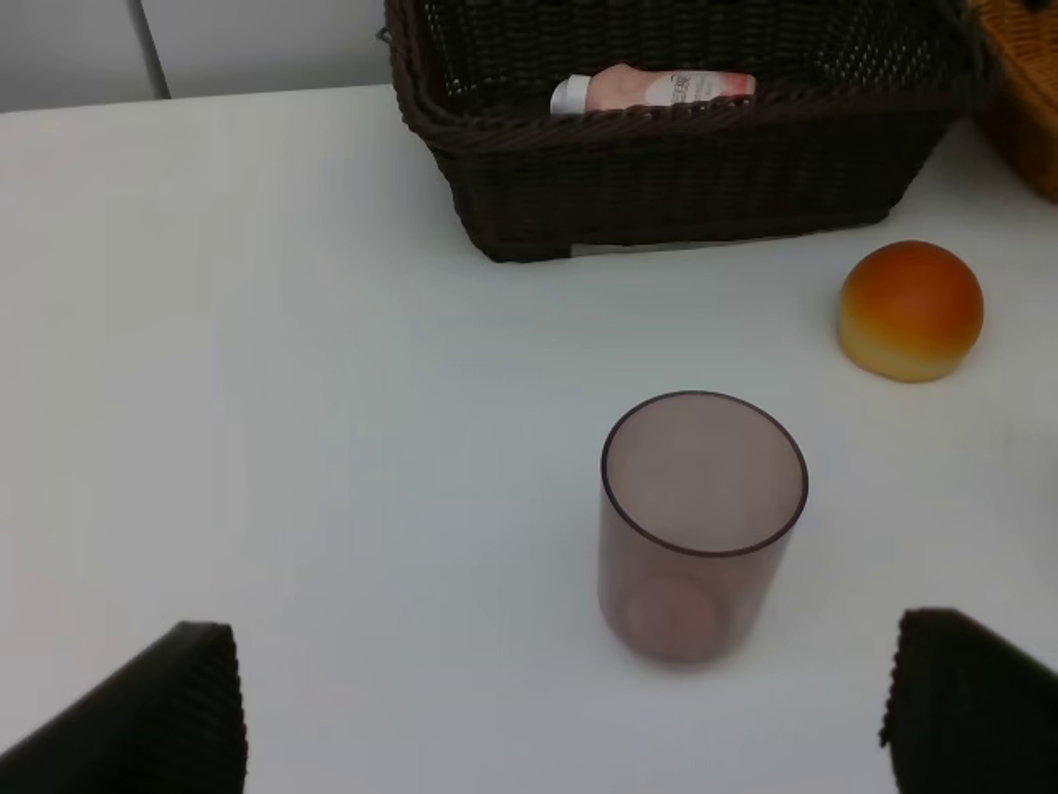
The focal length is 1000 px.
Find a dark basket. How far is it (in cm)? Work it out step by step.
Pixel: (824, 91)
Edge pixels: (412, 130), (946, 130)
Size in pixels = 946 - 412 = 534 px
Physical size ≈ 25.3 cm
Depth = focal length * physical size / size in pixels = 1000 * 25.3 / 534 = 47.4 cm
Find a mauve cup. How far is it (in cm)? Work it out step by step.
Pixel: (703, 472)
Edge pixels: (699, 661), (707, 393)
Size in pixels = sqrt((707 - 699)^2 + (661 - 393)^2) = 268 px
Physical size ≈ 10.1 cm
Depth = focal length * physical size / size in pixels = 1000 * 10.1 / 268 = 37.7 cm
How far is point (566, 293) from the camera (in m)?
0.52
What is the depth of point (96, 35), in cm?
63.1
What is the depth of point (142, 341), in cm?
50.2
